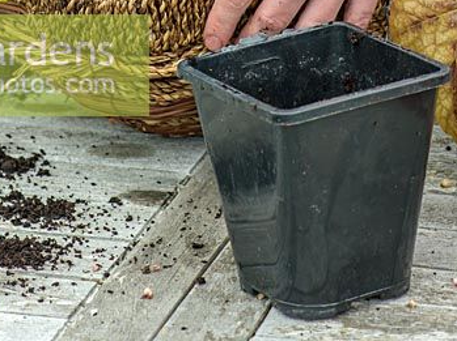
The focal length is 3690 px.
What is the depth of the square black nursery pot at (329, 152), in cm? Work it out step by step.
Edge pixels: (314, 27), (312, 318)
Actual span ≈ 18.0 cm
Span in the image = sqrt((314 - 312)^2 + (318 - 27)^2) = 291 px
Depth = focal length * actual span / span in the image = 3690 * 18.0 / 291 = 228.2 cm
